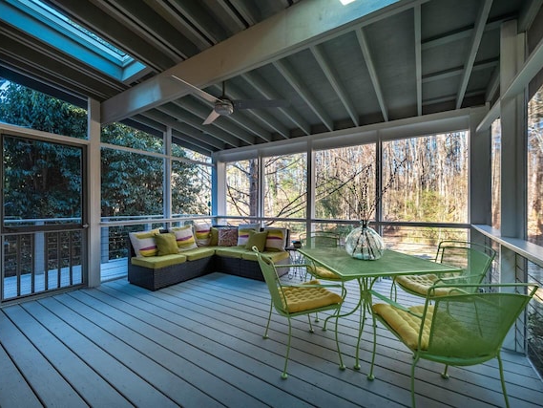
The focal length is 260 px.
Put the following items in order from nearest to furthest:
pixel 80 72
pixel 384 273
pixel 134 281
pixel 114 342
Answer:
pixel 384 273 < pixel 114 342 < pixel 80 72 < pixel 134 281

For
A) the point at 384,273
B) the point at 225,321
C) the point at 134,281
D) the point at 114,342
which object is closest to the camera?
the point at 384,273

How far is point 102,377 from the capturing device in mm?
1909

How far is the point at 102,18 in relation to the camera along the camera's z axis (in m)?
2.58

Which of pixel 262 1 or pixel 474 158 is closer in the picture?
pixel 262 1

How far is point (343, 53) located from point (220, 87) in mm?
1782

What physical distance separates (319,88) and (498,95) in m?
2.23

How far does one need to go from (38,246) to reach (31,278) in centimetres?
45

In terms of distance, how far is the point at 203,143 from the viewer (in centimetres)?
628

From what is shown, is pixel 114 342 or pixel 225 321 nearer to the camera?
pixel 114 342

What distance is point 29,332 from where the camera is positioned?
255 cm

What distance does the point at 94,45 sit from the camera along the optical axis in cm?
331

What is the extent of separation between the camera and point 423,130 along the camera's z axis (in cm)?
438

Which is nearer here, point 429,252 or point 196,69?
point 196,69

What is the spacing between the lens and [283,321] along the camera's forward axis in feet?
9.52

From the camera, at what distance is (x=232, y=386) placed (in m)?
1.86

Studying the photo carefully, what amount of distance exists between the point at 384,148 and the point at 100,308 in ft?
16.7

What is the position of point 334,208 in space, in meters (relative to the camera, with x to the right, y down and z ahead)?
(1.25, 0.09, 5.24)

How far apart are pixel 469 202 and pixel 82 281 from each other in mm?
6143

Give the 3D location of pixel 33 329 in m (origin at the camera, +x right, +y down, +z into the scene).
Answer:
(-2.50, 1.31, 2.61)

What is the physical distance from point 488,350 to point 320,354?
4.01ft

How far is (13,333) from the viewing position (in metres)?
2.50

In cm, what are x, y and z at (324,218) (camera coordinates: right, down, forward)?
(106, 29, 523)
